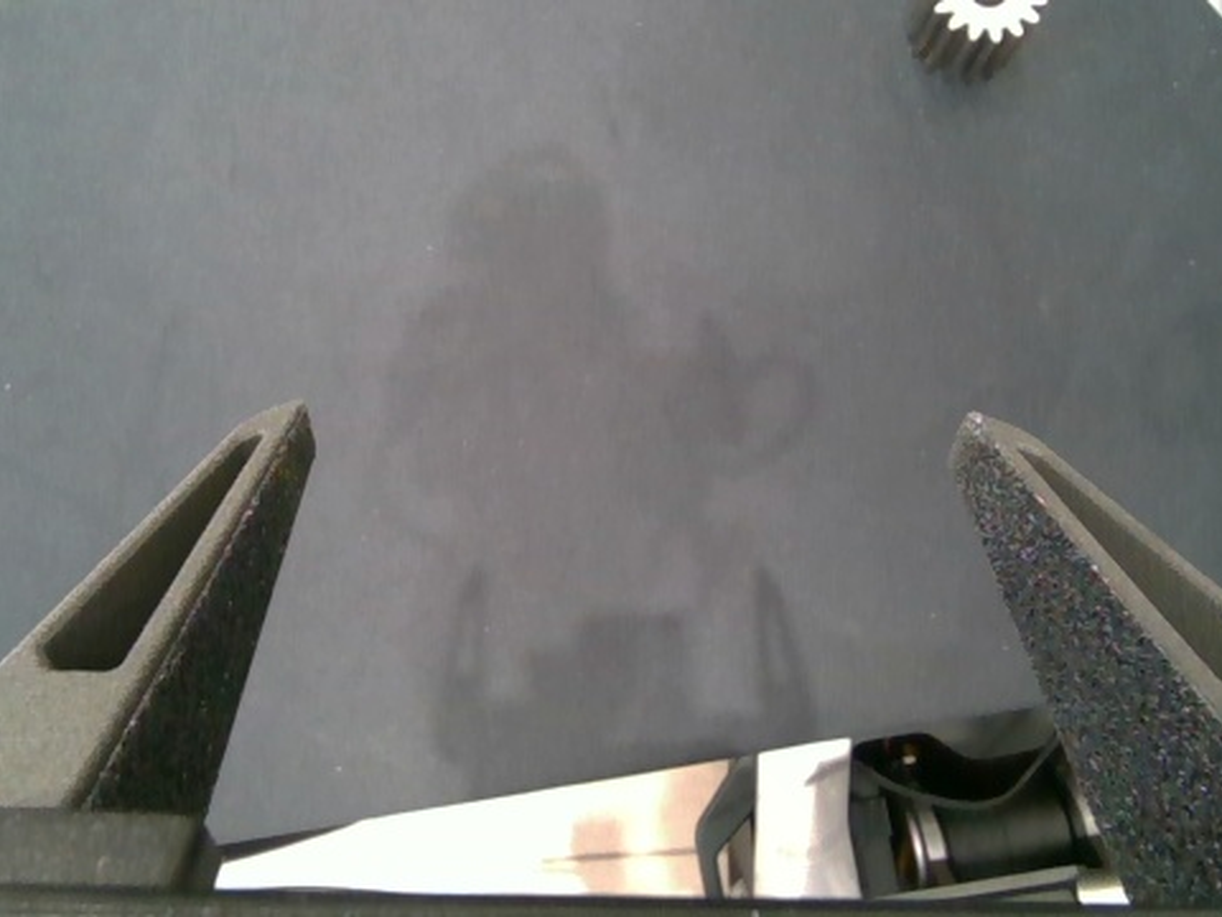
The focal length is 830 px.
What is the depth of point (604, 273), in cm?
32.8
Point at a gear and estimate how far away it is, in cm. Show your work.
Pixel: (963, 49)
Endpoints: (910, 40), (1019, 40)
Span in the image = 1019 - 910 = 109 px
Real span ≈ 4.0 cm
Distance from the camera = focal length × real span / span in the image = 830 × 4.0 / 109 = 30.5 cm
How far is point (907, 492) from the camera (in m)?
0.309
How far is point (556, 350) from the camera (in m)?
0.324
